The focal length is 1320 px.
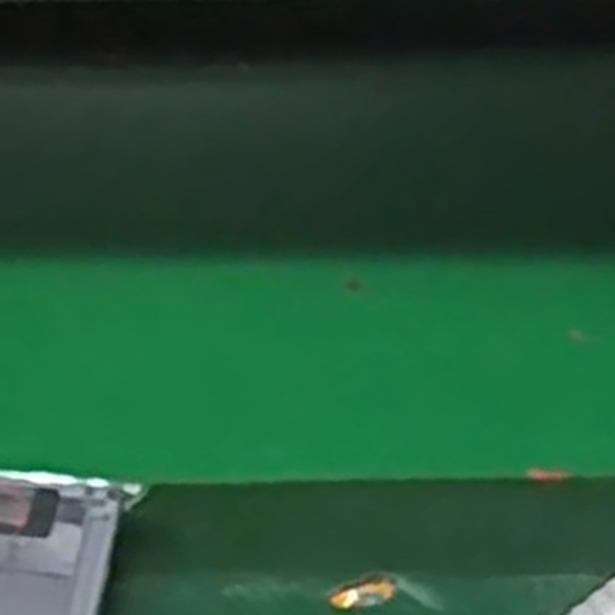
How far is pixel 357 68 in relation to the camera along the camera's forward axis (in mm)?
721

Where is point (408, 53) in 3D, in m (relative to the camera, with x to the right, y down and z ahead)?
(0.054, -0.134, 0.728)

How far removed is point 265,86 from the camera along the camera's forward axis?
0.708m

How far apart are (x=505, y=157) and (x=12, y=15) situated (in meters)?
0.278

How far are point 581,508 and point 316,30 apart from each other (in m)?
0.344

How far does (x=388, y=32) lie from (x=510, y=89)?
0.073 m

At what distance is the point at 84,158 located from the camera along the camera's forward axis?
0.677 m

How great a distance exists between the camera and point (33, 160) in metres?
0.677

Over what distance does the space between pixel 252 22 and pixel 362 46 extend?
61 millimetres

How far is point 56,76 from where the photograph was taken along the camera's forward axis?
0.712 m

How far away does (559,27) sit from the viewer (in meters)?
0.732

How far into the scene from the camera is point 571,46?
2.392ft

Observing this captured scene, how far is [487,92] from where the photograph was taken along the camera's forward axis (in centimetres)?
72.1

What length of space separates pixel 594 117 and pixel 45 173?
288 mm

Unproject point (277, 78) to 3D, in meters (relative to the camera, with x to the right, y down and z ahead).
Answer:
(-0.016, -0.119, 0.711)

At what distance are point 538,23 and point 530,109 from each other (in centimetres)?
5.0

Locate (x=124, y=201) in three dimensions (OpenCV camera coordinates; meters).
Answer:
(-0.091, -0.052, 0.663)

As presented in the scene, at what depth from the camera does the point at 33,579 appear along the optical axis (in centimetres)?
44.1
